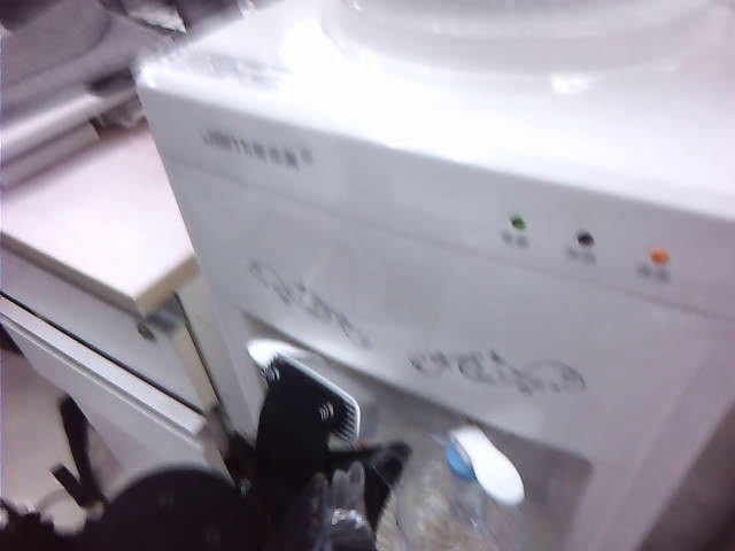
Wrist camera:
what is distance of point (129, 350) to the camera
Approx. 58.2 cm
Need the camera-distance difference: the blue-collared outlet @ (464, 457) minus point (604, 370).
Approx. 7.1 cm
which is deeper point (5, 111) or point (262, 497)
Point (5, 111)
